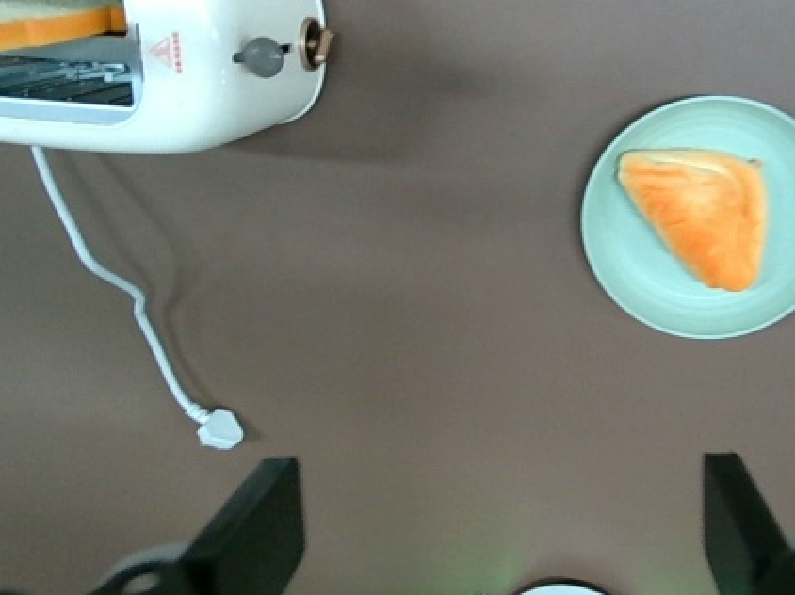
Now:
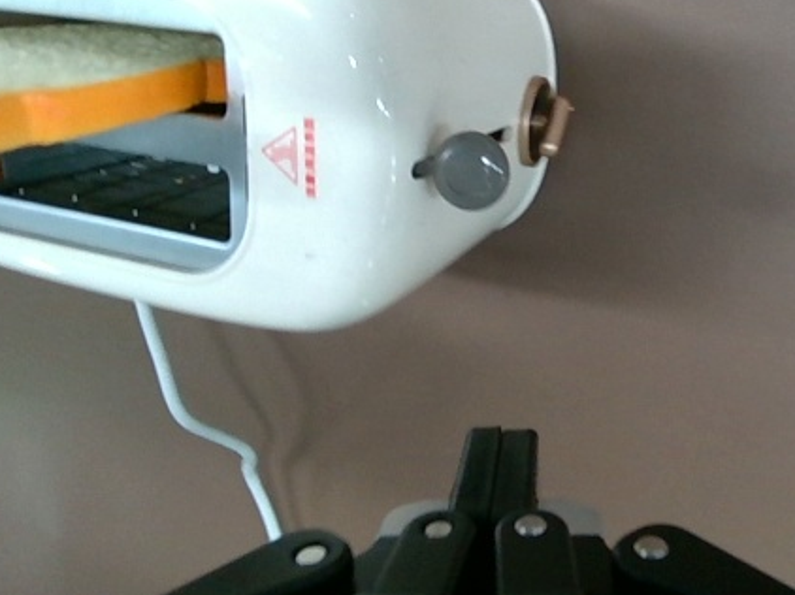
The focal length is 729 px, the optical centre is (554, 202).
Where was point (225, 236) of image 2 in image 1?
[129, 103]
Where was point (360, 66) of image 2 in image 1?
[200, 4]
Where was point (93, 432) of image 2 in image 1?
[4, 313]
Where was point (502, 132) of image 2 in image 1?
[288, 46]
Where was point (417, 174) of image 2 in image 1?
[236, 60]
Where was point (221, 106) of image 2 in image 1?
[122, 31]
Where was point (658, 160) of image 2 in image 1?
[393, 67]
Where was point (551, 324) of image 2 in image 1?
[340, 179]
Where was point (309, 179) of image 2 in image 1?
[178, 64]
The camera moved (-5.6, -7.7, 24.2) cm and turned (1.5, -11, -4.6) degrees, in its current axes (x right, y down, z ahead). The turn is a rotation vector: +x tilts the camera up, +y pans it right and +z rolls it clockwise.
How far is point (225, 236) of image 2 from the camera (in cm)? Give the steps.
In image 1: (129, 103)
Lens distortion: small
With the camera's turn undone = (129, 103) rotated by (-1.5, 11, 4.6) degrees = (308, 104)
Parallax in y = 104 - 236 = -132 px
Pixels from centre = 104 - 202 = -98 px
Depth = (focal length × move down - pixels from centre × move ahead) / parallax = (729 × (-7.7) - (-98) × 24.2) / (-132) = (-5613.3 - (-2371.6)) / (-132) = -3241.7 / (-132) = 24.6 cm
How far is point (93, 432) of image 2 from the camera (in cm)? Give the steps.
In image 1: (4, 313)
Lens distortion: too large to triangulate
Depth ≈ 50.8 cm
